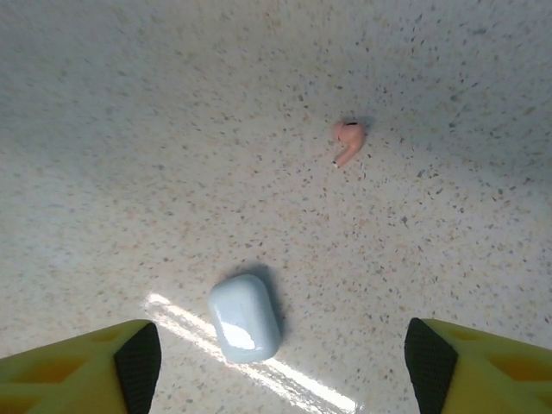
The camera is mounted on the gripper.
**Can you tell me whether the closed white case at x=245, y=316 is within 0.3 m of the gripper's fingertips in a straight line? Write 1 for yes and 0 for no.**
1

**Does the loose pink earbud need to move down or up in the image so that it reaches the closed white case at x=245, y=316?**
Down

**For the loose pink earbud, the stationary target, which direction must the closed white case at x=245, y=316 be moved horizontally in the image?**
Right

